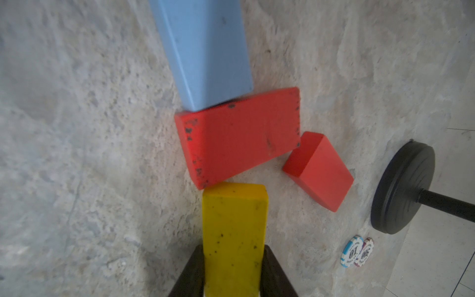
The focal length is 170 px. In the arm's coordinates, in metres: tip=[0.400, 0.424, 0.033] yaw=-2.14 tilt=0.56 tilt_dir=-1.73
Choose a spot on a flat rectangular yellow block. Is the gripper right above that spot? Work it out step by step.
Flat rectangular yellow block: at (233, 226)
Going straight down, the gripper lands at: (231, 251)
Offset right in the image ≈ -0.005 m
Offset up in the image ≈ 0.024 m
Image right, in the arm's axes = (cos(yaw), sin(yaw)) = (cos(-2.14), sin(-2.14)) = (-0.539, -0.842)
Image up, in the arm's axes = (-sin(yaw), cos(yaw)) = (0.842, -0.539)
Move = offset right × image right + offset up × image up = -0.005 × (-0.539, -0.842) + 0.024 × (0.842, -0.539) = (0.023, -0.009) m
Target = tip + move = (0.400, 0.424) + (0.023, -0.009) = (0.423, 0.415) m
Length of the move = √(0.023² + (-0.009)²) = 0.025 m
Lined up (within 0.02 m)? 0.025 ≥ 0.02, so no
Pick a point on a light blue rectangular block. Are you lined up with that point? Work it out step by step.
Light blue rectangular block: at (205, 51)
Going straight down, the gripper lands at: (231, 251)
Offset right in the image ≈ -0.015 m
Offset up in the image ≈ 0.091 m
Image right, in the arm's axes = (cos(yaw), sin(yaw)) = (cos(-2.14), sin(-2.14)) = (-0.539, -0.842)
Image up, in the arm's axes = (-sin(yaw), cos(yaw)) = (0.842, -0.539)
Move = offset right × image right + offset up × image up = -0.015 × (-0.539, -0.842) + 0.091 × (0.842, -0.539) = (0.085, -0.036) m
Target = tip + move = (0.400, 0.424) + (0.085, -0.036) = (0.485, 0.388) m
Length of the move = √(0.085² + (-0.036)²) = 0.092 m
Lined up (within 0.02 m)? 0.092 ≥ 0.02, so no
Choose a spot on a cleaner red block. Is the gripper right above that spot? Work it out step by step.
Cleaner red block: at (318, 169)
Going straight down, the gripper lands at: (231, 251)
Offset right in the image ≈ 0.058 m
Offset up in the image ≈ 0.039 m
Image right, in the arm's axes = (cos(yaw), sin(yaw)) = (cos(-2.14), sin(-2.14)) = (-0.539, -0.842)
Image up, in the arm's axes = (-sin(yaw), cos(yaw)) = (0.842, -0.539)
Move = offset right × image right + offset up × image up = 0.058 × (-0.539, -0.842) + 0.039 × (0.842, -0.539) = (0.002, -0.070) m
Target = tip + move = (0.400, 0.424) + (0.002, -0.070) = (0.402, 0.354) m
Length of the move = √(0.002² + (-0.070)²) = 0.070 m
Lined up (within 0.02 m)? 0.070 ≥ 0.02, so no
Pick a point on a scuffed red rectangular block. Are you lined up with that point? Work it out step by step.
Scuffed red rectangular block: at (238, 138)
Going straight down, the gripper lands at: (231, 251)
Offset right in the image ≈ -0.002 m
Offset up in the image ≈ 0.062 m
Image right, in the arm's axes = (cos(yaw), sin(yaw)) = (cos(-2.14), sin(-2.14)) = (-0.539, -0.842)
Image up, in the arm's axes = (-sin(yaw), cos(yaw)) = (0.842, -0.539)
Move = offset right × image right + offset up × image up = -0.002 × (-0.539, -0.842) + 0.062 × (0.842, -0.539) = (0.053, -0.032) m
Target = tip + move = (0.400, 0.424) + (0.053, -0.032) = (0.453, 0.392) m
Length of the move = √(0.053² + (-0.032)²) = 0.062 m
Lined up (within 0.02 m)? 0.062 ≥ 0.02, so no
